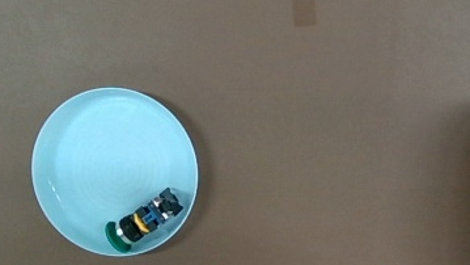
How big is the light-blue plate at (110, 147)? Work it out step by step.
True size ~ 18.4 cm
Edges: (54, 111), (175, 232)
Size in pixels = sqrt((175 - 54)**2 + (232 - 111)**2) = 171 px
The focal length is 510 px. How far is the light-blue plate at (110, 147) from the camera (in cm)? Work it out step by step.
Distance from the camera = focal length * true size / size in pixels = 510 * 18.4 / 171 = 54.9 cm
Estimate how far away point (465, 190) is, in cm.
54.3
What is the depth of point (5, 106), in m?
0.562
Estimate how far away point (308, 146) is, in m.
0.547
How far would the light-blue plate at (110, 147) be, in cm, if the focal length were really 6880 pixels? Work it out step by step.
Distance from the camera = focal length * true size / size in pixels = 6880 * 18.4 / 171 = 740.3 cm
